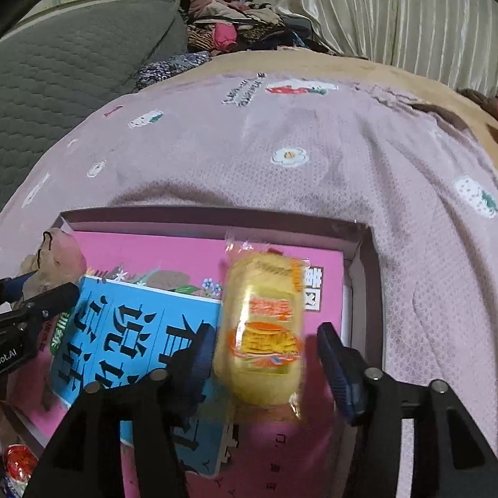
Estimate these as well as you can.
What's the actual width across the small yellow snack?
roughly 3.9 cm
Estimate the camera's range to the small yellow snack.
roughly 10.0 cm
